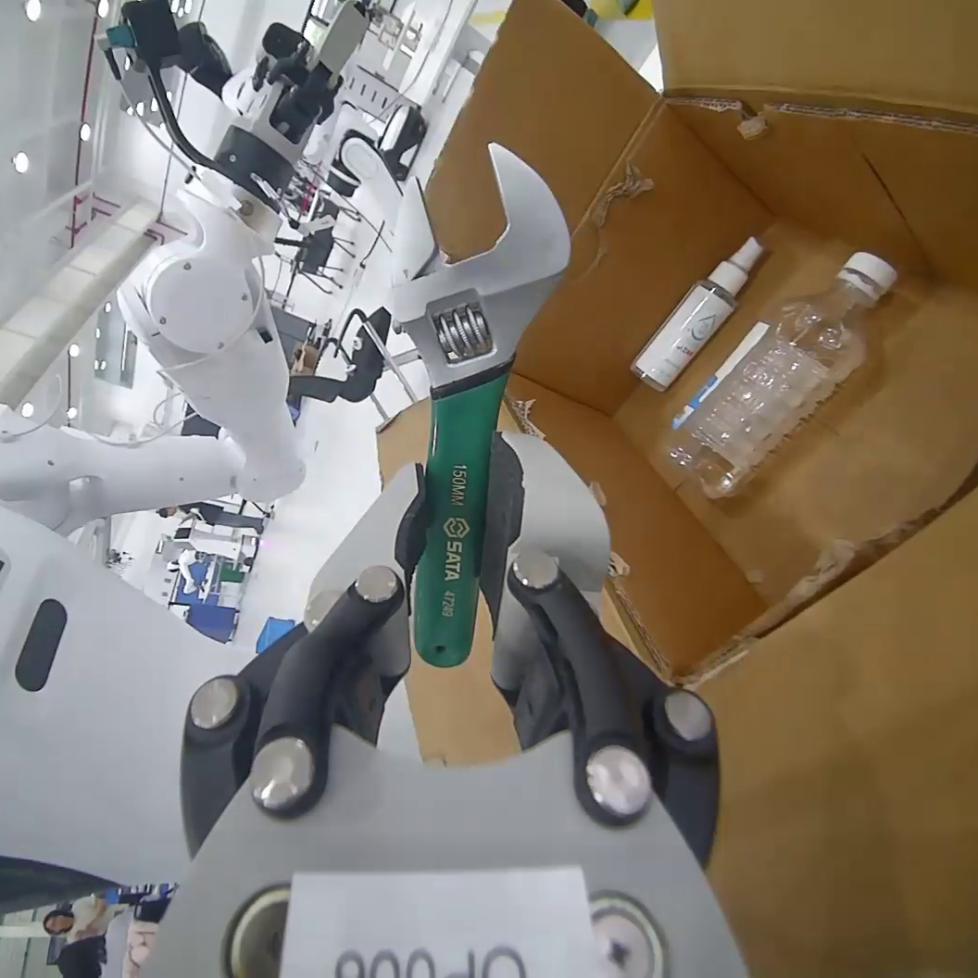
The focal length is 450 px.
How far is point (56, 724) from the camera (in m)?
0.277
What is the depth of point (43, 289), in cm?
466.6
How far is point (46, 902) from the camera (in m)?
0.278
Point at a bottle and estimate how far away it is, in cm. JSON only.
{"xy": [796, 361], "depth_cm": 28.0}
